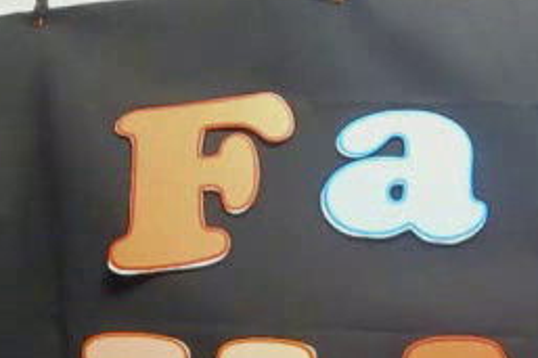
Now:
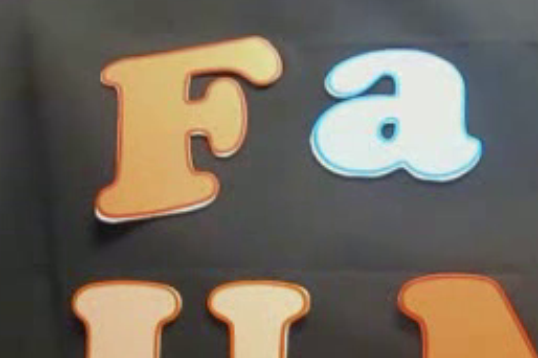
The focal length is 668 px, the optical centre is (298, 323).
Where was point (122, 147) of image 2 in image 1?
[135, 199]
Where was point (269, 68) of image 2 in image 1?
[281, 125]
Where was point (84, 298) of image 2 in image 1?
[94, 348]
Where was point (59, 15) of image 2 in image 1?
[76, 61]
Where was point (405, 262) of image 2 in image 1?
[410, 323]
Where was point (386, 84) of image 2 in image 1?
[395, 145]
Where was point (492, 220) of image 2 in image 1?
[496, 283]
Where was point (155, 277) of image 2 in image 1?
[165, 330]
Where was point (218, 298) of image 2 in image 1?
[227, 353]
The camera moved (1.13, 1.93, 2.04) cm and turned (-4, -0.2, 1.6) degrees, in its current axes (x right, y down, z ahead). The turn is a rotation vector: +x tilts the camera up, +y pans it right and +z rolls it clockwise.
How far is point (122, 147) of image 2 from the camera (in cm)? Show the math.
Same point in image 1: (135, 199)
Lens distortion: too large to triangulate
Depth by eye ~ 83.9 cm
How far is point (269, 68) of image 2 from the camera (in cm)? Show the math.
Same point in image 1: (281, 125)
Lens distortion: too large to triangulate
Depth by eye ~ 81.9 cm
